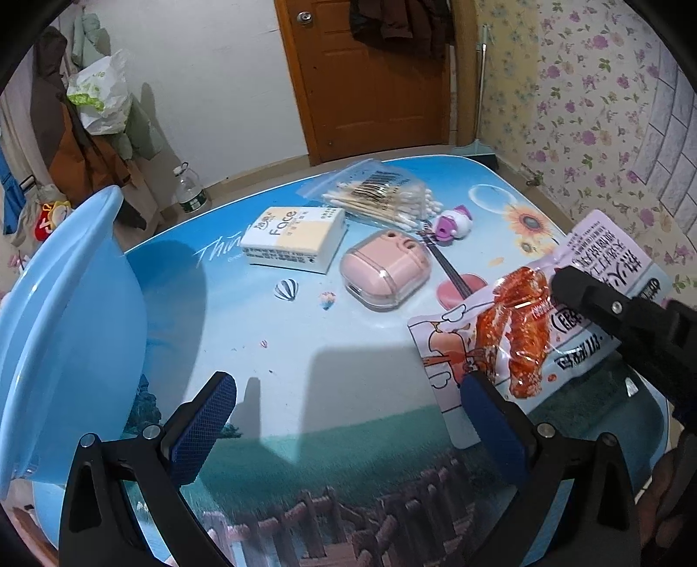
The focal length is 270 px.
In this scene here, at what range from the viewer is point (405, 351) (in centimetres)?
13.3

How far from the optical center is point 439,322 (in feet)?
0.457

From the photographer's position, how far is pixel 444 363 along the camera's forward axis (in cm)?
12.3

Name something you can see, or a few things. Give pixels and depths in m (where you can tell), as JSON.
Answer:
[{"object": "blue container", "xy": [65, 314]}, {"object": "tissue pack", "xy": [294, 240], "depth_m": 0.165}]

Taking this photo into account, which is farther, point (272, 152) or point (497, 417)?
point (272, 152)

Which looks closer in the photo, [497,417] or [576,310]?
[497,417]

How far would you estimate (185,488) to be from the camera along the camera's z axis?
0.095 metres

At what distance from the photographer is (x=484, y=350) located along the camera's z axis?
0.110 metres

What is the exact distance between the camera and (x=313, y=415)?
118 millimetres

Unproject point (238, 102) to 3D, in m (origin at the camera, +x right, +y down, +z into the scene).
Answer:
(-0.559, -0.993, 1.028)

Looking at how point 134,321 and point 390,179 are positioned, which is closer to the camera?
point 134,321

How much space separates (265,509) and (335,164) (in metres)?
1.569

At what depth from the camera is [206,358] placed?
14.5 cm

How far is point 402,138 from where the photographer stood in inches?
55.14

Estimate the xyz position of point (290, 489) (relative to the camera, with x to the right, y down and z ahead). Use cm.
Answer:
(-2.5, 8.6, 9.6)

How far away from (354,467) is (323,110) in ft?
5.001

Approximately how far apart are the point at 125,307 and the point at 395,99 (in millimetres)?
1586

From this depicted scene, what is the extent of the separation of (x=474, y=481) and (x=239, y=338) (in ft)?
0.482
